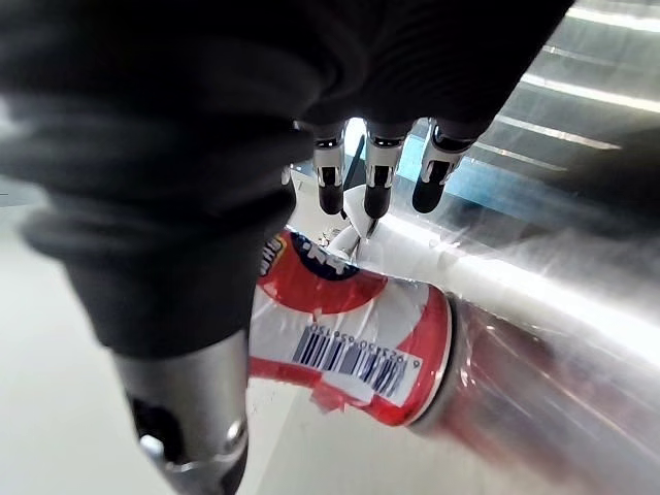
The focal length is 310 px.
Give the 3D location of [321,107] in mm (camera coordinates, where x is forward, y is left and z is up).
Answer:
(92, 0, 45)

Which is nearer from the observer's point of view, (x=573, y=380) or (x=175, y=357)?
(x=175, y=357)

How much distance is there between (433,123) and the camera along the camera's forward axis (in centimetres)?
12.6

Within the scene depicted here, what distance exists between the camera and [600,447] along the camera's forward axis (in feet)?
0.489

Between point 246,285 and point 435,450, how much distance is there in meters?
0.218

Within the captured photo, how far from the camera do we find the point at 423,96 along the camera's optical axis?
0.272ft

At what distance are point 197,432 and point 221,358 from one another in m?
0.019

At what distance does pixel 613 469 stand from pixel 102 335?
212 mm

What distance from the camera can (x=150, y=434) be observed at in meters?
0.070

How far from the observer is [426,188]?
6.41 inches

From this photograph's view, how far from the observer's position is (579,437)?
0.157 meters

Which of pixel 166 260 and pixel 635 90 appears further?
pixel 635 90

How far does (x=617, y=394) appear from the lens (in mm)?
152

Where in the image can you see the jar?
(351, 340)

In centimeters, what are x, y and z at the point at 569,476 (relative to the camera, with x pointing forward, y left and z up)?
(15.3, -12.4, -10.9)

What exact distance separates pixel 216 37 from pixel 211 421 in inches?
2.92

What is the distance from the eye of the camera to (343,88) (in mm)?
70

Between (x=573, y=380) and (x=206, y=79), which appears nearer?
(x=206, y=79)
